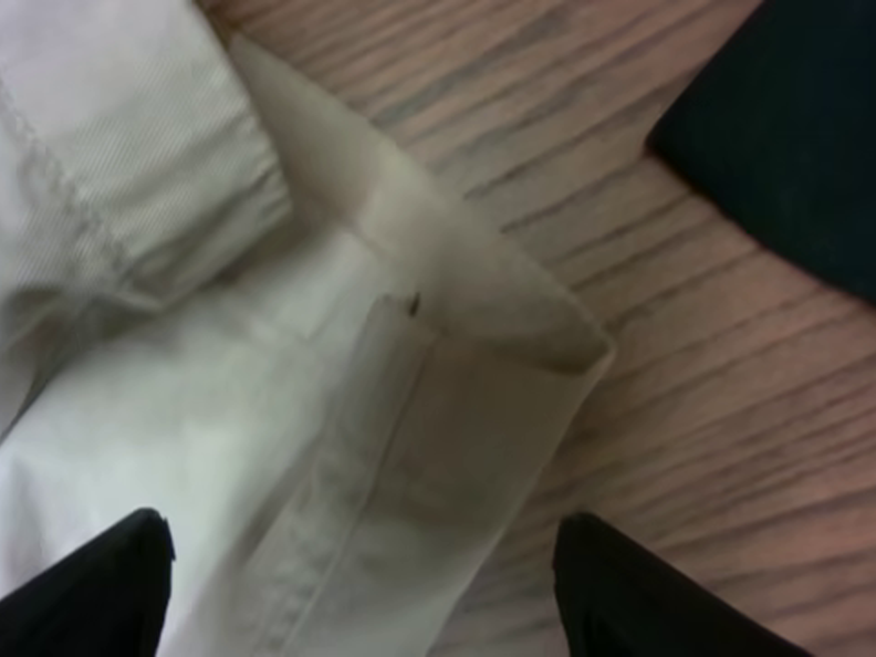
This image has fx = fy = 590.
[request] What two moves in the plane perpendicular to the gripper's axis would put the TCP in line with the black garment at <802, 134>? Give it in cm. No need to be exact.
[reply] 9 right / 6 up
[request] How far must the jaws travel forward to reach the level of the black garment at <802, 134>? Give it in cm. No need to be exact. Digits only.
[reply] 5
